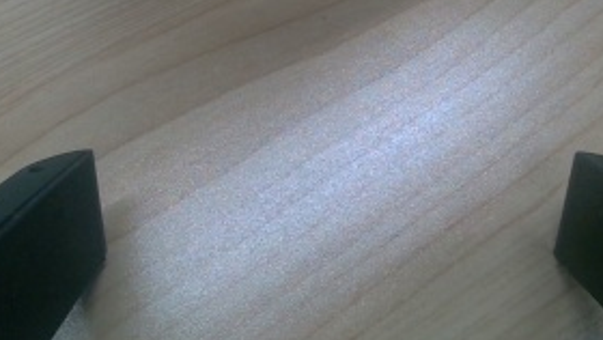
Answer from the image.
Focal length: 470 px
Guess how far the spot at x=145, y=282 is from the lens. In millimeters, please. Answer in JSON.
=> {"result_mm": 108}
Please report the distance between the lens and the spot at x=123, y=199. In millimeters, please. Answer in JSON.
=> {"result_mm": 130}
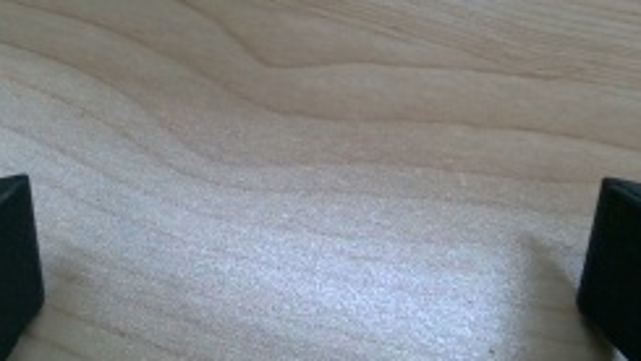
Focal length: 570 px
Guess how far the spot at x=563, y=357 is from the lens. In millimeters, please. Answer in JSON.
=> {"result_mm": 103}
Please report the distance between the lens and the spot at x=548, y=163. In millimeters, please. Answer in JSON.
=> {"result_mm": 119}
